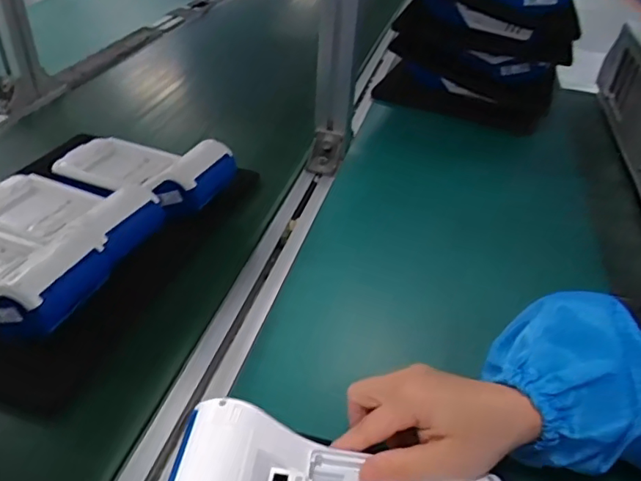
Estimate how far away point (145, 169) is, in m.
0.56
